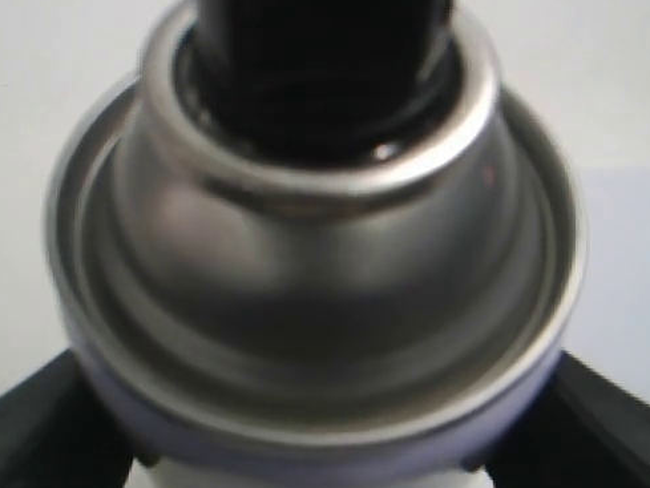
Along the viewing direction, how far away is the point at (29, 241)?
Its depth is about 27.0 cm.
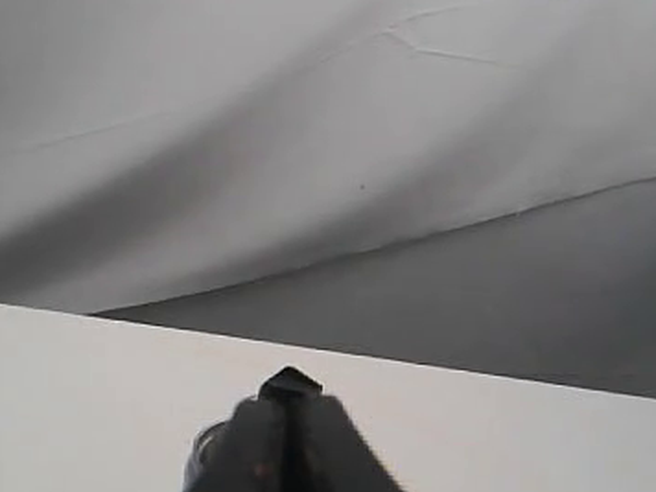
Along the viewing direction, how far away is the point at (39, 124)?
Its depth is about 87.1 cm.
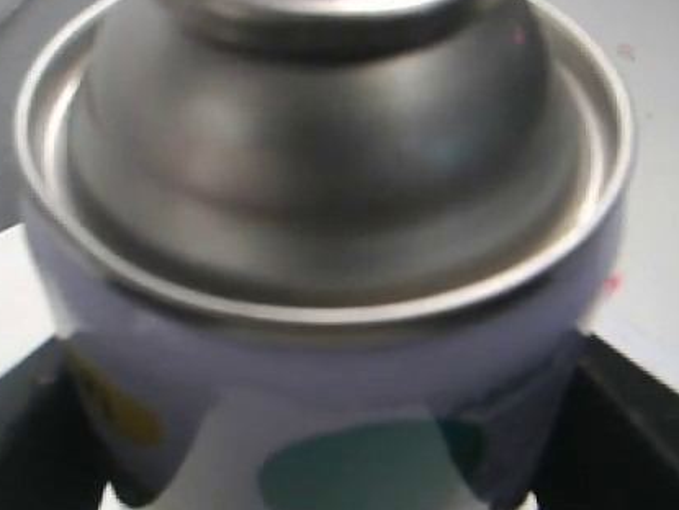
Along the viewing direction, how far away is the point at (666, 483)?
Its depth is about 8.3 cm.
